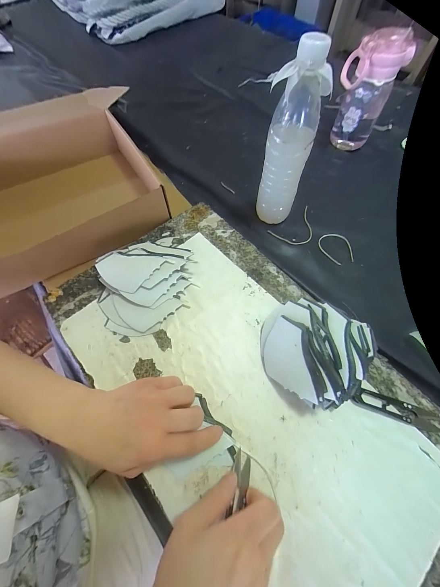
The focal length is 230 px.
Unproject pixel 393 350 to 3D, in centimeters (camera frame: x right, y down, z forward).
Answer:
(24.0, 7.9, 31.7)

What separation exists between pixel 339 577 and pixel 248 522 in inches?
4.68

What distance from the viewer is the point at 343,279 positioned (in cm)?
37.6

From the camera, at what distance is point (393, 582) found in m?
0.208

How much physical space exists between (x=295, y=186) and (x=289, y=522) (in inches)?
16.66

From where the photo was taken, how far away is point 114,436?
0.210m

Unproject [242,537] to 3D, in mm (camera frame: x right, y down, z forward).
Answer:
(17, 189, 177)

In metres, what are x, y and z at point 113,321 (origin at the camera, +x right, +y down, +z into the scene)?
(-0.147, 0.039, 0.315)

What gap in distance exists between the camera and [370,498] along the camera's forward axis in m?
0.235

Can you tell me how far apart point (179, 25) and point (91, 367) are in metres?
1.314

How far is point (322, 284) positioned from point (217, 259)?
17.3 cm

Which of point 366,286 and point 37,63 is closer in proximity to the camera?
point 366,286

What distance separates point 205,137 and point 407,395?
66.6cm

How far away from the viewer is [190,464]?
0.810ft

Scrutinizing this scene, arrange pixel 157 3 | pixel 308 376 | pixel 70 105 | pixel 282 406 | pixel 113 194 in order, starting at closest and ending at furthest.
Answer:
pixel 308 376 < pixel 282 406 < pixel 113 194 < pixel 70 105 < pixel 157 3

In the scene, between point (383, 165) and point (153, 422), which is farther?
point (383, 165)

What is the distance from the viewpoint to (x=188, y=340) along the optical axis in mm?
308

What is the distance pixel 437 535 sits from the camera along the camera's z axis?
8.83 inches

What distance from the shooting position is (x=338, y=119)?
54.3cm

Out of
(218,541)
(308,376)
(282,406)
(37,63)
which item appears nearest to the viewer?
(218,541)

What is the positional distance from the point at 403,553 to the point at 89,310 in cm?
43.7

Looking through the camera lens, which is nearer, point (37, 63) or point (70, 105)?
point (70, 105)

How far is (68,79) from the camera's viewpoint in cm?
70.0
